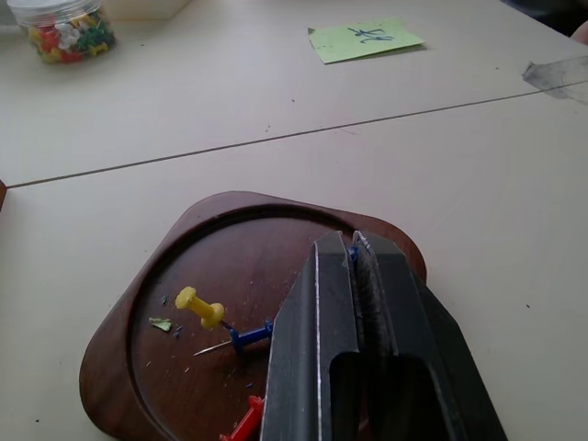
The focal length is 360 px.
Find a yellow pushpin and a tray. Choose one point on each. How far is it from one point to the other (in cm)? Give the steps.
Yellow pushpin: pixel (211, 314), depth ≈ 11.7 cm
Tray: pixel (237, 247), depth ≈ 14.4 cm
Gap in the image plane ≈ 2.0 cm
Depth gap = 14.4 − 11.7 = 2.7 cm
Distance = √(gap in the image plane² + depth gap²) = √(2.0² + 2.7²) = 3.4 cm
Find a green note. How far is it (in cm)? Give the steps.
Position in the image: (347, 41)
Edge pixels: (313, 46), (411, 33)
Size in pixels = √((411 − 313)² + (46 − 33)²) = 99 px
Actual size ≈ 8.4 cm
Depth = focal length × actual size / size in pixels = 360 × 8.4 / 99 = 30.5 cm
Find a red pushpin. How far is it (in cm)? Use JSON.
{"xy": [252, 420], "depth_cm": 9.9}
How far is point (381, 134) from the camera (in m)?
0.206
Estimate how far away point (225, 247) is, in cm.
14.5
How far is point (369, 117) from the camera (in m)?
0.219
